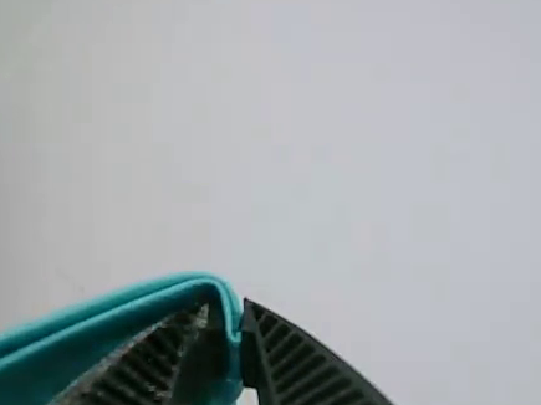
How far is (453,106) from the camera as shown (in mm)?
353

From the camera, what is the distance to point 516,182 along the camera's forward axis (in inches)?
12.90

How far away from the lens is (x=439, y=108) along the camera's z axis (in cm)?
35.5

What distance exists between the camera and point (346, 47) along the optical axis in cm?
38.8

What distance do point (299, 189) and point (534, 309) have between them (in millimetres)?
152

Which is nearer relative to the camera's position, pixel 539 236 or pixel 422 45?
pixel 539 236

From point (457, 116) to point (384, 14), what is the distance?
9.1cm

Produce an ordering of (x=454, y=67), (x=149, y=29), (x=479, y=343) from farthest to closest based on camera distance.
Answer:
(x=149, y=29), (x=454, y=67), (x=479, y=343)

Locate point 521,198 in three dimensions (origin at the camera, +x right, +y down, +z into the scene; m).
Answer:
(0.143, -0.002, 0.324)

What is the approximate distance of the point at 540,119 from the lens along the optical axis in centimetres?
33.5

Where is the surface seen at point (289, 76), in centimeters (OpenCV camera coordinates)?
(1.3, -8.8, 39.4)

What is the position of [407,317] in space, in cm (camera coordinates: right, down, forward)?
(7.8, 6.5, 32.1)

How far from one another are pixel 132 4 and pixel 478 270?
330 mm

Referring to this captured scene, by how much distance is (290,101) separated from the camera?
388mm

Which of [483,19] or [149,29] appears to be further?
[149,29]

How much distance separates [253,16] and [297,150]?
116 mm

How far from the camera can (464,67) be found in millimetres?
359

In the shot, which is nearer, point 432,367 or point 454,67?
point 432,367

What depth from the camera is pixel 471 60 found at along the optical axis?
35.9cm

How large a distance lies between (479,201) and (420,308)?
7.1 cm

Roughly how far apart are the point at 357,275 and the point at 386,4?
18.8 centimetres

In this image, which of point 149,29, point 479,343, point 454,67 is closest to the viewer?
point 479,343

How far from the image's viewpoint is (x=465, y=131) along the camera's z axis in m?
0.345
